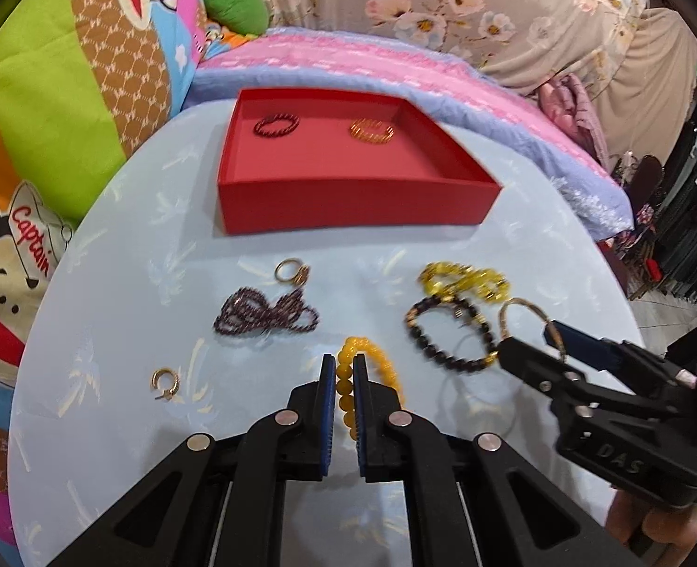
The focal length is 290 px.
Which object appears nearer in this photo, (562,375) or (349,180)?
(562,375)

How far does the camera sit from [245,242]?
205mm

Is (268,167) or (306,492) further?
(268,167)

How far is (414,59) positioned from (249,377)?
109.8cm

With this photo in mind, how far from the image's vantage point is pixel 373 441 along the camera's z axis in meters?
0.067

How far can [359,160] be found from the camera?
0.987ft

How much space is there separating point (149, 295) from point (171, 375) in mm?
62

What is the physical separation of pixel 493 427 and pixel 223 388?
0.168m

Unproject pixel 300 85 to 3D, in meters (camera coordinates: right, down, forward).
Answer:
(-0.084, -0.352, 0.421)

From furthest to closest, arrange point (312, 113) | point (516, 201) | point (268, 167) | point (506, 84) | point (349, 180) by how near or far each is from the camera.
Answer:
point (506, 84) → point (312, 113) → point (516, 201) → point (268, 167) → point (349, 180)

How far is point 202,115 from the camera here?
0.334m

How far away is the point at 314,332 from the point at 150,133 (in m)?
0.368

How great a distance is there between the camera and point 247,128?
12.34 inches

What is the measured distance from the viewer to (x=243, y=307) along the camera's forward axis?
17.0cm

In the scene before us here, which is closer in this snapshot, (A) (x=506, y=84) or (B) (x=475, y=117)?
(B) (x=475, y=117)

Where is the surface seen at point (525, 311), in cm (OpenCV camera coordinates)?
(15.4, 2.4, 21.6)

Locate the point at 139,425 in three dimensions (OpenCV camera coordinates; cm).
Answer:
(-11.8, 8.0, 11.6)

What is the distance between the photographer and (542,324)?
0.692 feet

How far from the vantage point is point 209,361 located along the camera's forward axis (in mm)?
150

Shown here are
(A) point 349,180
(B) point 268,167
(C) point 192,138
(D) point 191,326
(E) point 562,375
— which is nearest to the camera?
(E) point 562,375

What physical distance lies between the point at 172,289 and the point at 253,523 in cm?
17.3

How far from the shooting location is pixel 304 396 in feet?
0.279
